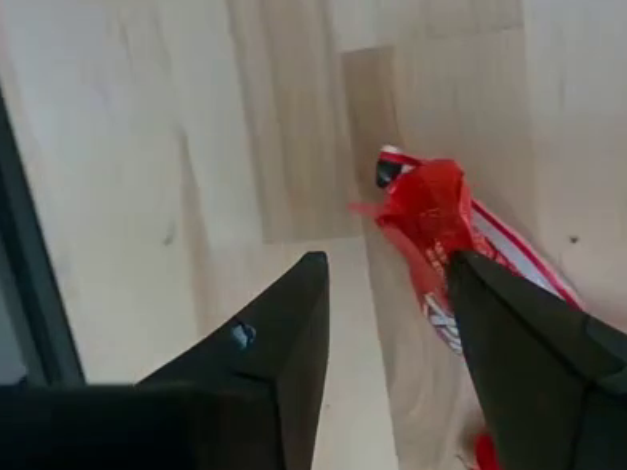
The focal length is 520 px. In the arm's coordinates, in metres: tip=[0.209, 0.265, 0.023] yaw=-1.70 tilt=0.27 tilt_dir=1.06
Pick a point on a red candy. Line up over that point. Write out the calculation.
Red candy: pixel (447, 240)
Going straight down, the gripper lands at: (417, 249)
Offset right in the image ≈ 0.008 m
Offset up in the image ≈ 0.003 m
Image right, in the arm's axes = (cos(yaw), sin(yaw)) = (cos(-1.70), sin(-1.70)) = (-0.129, -0.992)
Image up, in the arm's axes = (-sin(yaw), cos(yaw)) = (0.992, -0.129)
Move = offset right * image right + offset up * image up = 0.008 * (-0.129, -0.992) + 0.003 * (0.992, -0.129) = (0.002, -0.008) m
Target = tip + move = (0.209, 0.265) + (0.002, -0.008) = (0.211, 0.257) m
Length of the move = sqrt(0.002^2 + (-0.008)^2) = 0.008 m
Already lined up (within 0.02 m)? 0.008 < 0.02, so yes
